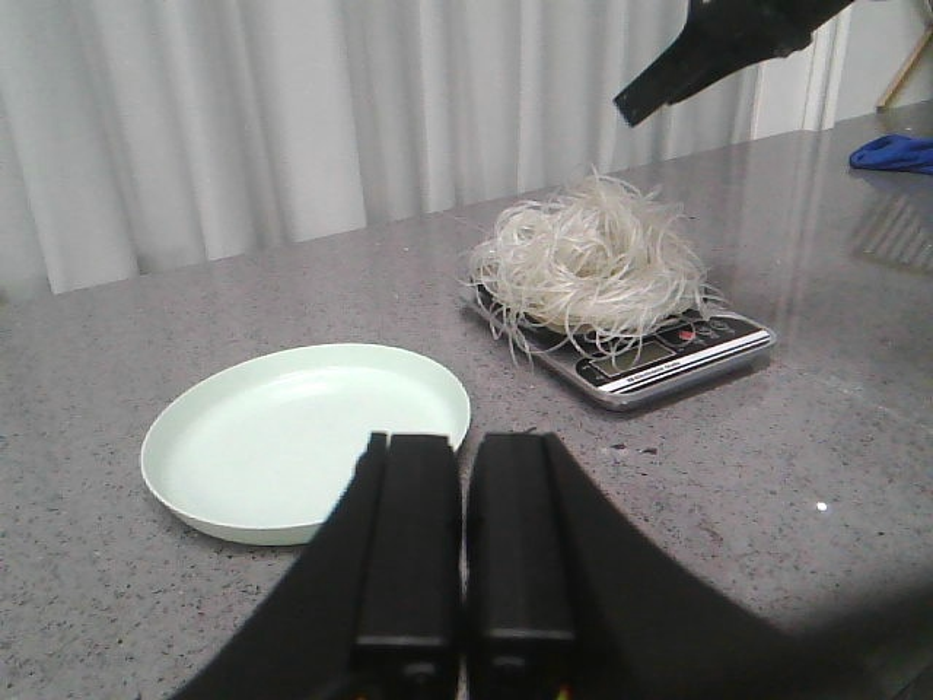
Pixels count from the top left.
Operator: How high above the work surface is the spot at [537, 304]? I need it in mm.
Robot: Its height is 48 mm.
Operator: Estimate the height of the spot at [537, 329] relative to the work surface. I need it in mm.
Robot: Its height is 28 mm.
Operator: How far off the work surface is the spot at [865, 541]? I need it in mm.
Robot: It's 0 mm up.
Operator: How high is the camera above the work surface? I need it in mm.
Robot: The camera is at 248 mm.
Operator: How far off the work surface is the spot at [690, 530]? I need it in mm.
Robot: Its height is 0 mm.
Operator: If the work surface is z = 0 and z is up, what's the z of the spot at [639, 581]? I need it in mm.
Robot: It's 191 mm up.
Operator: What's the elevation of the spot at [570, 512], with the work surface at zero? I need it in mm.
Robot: It's 188 mm up.
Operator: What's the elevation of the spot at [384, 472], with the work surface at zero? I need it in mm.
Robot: Its height is 187 mm.
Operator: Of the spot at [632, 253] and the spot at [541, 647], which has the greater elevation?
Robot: It's the spot at [541, 647].
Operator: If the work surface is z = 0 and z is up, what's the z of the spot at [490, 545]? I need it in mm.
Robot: It's 186 mm up.
